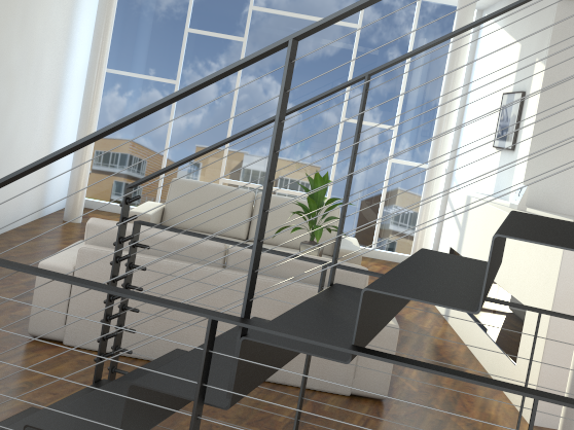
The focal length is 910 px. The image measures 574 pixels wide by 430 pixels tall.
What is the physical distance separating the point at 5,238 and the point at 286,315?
4374 millimetres

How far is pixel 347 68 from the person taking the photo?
27.3ft

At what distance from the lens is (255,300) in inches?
157

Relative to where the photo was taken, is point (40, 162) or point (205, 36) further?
point (205, 36)

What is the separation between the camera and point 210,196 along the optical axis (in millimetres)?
6663

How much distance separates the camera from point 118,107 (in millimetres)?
8361

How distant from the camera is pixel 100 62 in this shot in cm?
728

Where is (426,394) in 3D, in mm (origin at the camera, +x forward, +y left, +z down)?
(4283, -645, 830)

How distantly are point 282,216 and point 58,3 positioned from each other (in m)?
2.30

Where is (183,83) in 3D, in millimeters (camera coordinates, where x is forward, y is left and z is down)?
(8336, 952, -1208)

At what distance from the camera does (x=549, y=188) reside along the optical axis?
233 inches

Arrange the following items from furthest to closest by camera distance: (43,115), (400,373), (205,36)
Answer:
(205,36), (43,115), (400,373)

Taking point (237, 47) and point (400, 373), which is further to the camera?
point (237, 47)

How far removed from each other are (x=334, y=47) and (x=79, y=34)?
2307 mm

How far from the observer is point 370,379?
4.02 meters

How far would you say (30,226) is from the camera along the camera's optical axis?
686 cm

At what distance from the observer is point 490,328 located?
5.03m

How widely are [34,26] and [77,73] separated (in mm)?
1496

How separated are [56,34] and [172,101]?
508cm

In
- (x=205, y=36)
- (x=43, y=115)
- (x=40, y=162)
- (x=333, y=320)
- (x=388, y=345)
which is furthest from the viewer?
(x=205, y=36)

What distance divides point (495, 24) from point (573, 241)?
593 cm

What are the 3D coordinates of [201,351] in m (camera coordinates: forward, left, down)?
(2.46, 0.23, 0.36)

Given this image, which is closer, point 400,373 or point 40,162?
point 40,162
